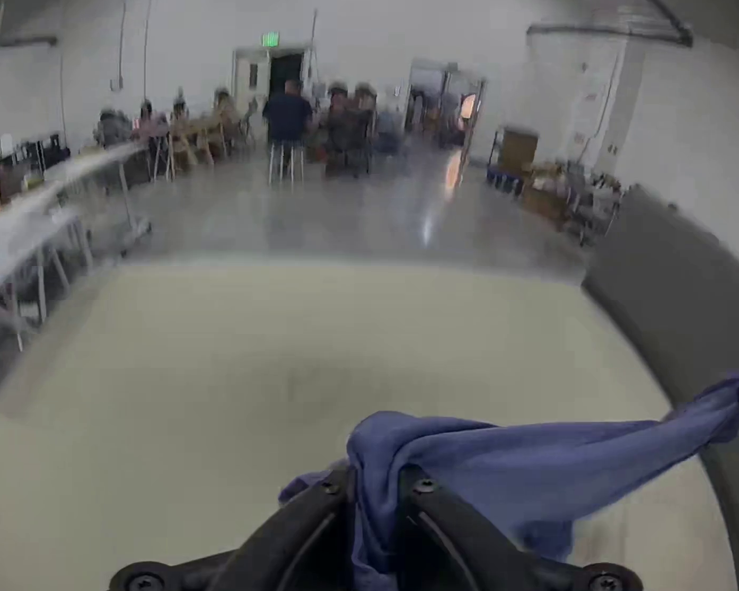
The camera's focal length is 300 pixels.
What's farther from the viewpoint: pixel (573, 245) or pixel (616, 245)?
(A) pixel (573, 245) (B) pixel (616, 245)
(A)
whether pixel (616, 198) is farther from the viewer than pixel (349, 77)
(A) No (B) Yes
(A)
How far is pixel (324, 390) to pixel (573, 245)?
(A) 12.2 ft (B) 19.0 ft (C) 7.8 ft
(A)
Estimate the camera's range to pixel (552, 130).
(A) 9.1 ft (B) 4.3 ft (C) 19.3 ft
(C)
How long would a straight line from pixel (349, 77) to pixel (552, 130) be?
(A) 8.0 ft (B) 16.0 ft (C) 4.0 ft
(B)
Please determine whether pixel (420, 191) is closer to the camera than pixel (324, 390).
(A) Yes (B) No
(B)
